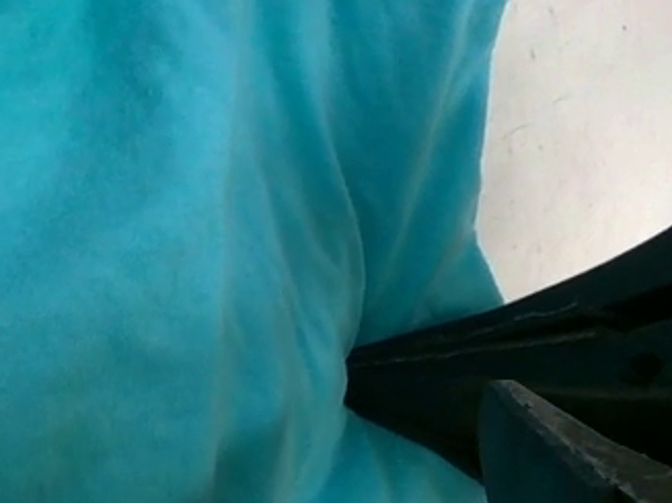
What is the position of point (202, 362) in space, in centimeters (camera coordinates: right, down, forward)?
(-2.2, 1.8, 13.2)

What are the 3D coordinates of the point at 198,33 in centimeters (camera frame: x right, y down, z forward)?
(-2.4, -3.7, 13.8)

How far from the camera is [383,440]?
20.5cm

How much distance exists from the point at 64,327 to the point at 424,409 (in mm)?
108

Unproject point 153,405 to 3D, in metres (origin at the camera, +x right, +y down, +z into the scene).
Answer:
(-0.029, 0.025, 0.126)

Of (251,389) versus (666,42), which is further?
(666,42)

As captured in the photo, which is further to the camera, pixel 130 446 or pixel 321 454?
pixel 321 454

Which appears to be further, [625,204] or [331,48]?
[625,204]

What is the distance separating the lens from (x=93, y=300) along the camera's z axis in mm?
118

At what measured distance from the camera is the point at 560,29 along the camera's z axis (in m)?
0.372

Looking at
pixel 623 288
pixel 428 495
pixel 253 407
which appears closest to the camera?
pixel 253 407

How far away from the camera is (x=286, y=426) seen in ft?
0.531

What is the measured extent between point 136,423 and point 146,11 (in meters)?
0.068

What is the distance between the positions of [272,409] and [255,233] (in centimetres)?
3.6

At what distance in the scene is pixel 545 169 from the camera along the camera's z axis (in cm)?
35.7

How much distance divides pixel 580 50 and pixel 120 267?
0.324 meters

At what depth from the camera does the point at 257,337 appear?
159 millimetres

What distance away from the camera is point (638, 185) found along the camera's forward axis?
18.34 inches

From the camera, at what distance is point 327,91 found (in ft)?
0.611

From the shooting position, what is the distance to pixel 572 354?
0.176 metres

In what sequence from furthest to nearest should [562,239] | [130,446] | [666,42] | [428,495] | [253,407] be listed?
[666,42]
[562,239]
[428,495]
[253,407]
[130,446]

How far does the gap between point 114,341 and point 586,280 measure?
11.4cm
